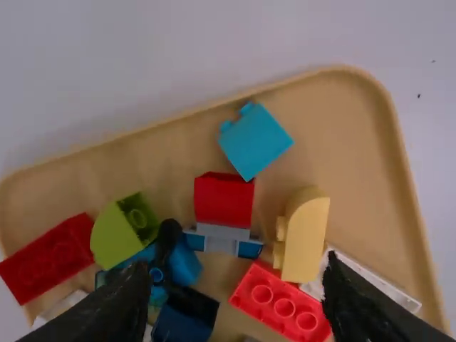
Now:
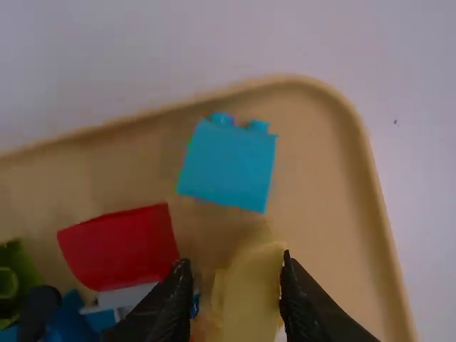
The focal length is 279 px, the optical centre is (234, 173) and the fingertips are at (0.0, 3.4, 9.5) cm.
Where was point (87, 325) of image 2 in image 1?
[186, 241]
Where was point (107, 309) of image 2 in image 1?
[201, 235]
